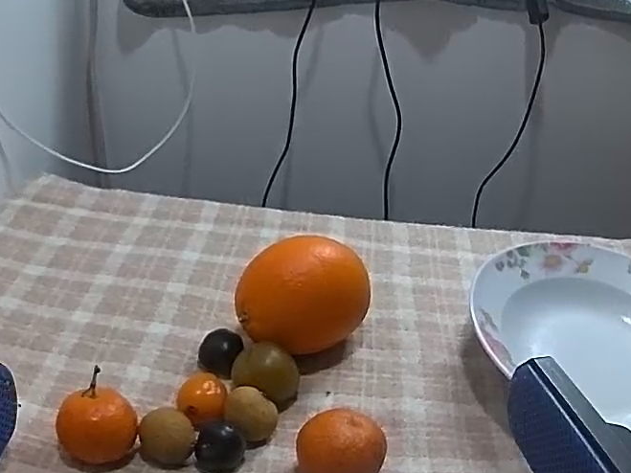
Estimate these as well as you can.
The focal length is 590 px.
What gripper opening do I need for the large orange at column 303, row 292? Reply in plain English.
The large orange at column 303, row 292 has a width of 7.4 cm.

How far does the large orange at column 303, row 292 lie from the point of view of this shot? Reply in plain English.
Along the camera's viewing axis, the large orange at column 303, row 292 is 30.0 cm out.

